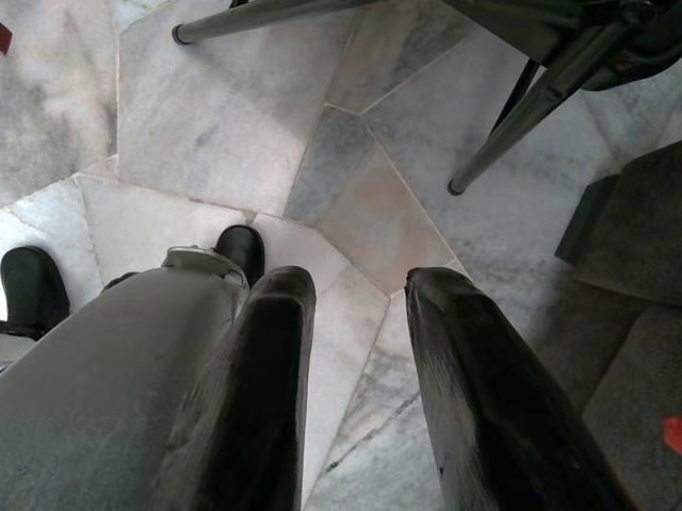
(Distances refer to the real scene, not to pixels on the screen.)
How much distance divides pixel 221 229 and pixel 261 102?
19.2cm

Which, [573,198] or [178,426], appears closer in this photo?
[178,426]

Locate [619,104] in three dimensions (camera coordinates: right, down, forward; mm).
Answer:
(445, -234, 670)

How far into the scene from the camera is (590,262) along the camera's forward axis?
0.589 m

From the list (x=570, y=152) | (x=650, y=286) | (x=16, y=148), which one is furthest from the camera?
(x=570, y=152)

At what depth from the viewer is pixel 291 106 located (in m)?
0.614

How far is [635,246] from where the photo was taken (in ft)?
1.674

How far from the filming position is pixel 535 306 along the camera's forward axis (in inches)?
27.03

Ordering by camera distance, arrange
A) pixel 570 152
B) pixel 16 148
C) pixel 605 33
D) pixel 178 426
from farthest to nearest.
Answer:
pixel 570 152, pixel 16 148, pixel 605 33, pixel 178 426

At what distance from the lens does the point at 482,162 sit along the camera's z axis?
486 mm

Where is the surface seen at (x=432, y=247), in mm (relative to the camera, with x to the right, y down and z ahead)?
(143, -8, 658)

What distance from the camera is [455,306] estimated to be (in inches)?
2.92

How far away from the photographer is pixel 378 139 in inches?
24.86

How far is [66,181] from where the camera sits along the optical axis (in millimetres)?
596

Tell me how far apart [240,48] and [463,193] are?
0.386 m

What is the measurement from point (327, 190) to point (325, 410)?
1.124 ft

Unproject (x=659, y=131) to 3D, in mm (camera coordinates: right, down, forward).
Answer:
(511, -194, 676)

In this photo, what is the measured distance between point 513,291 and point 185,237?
0.511m

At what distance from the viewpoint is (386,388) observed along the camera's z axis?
67.4 cm

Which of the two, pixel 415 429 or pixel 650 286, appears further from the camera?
pixel 415 429

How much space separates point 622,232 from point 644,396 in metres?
0.233

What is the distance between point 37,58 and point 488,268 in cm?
71.1

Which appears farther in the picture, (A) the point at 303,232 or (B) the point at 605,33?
(A) the point at 303,232
